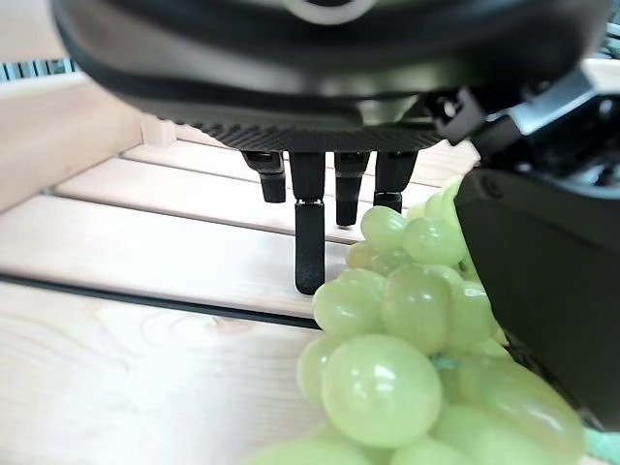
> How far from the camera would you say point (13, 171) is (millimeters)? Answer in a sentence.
Relative to the camera, point (13, 171) sits at a depth of 161 mm.
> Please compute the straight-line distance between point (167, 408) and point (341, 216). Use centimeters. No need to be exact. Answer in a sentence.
Point (167, 408) and point (341, 216) are 13 cm apart.
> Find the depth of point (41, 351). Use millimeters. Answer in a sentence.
Point (41, 351) is at a depth of 101 mm.
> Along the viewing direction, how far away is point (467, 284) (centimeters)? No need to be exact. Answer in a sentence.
Point (467, 284) lies at roughly 9 cm from the camera.
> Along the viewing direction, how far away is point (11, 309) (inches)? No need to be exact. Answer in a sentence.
Seen from the camera, point (11, 309) lies at a depth of 4 in.
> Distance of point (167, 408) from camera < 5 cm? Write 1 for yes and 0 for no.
0
